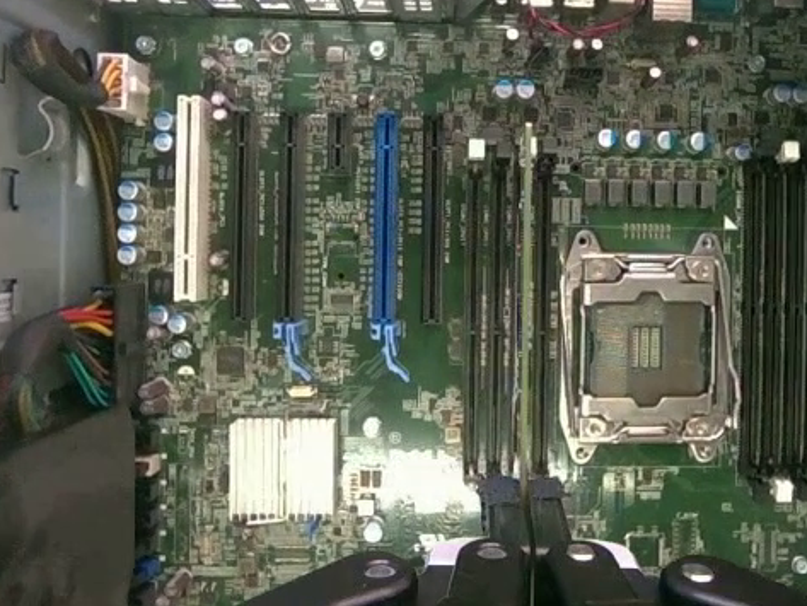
### To push the finned heatsink away from the CPU socket, should I put my hand on the right or left side of the finned heatsink, as seen from the camera?
Right

### If you trim the photo inward from its left edge, which gets cut off first, the CPU socket or the finned heatsink?
The finned heatsink

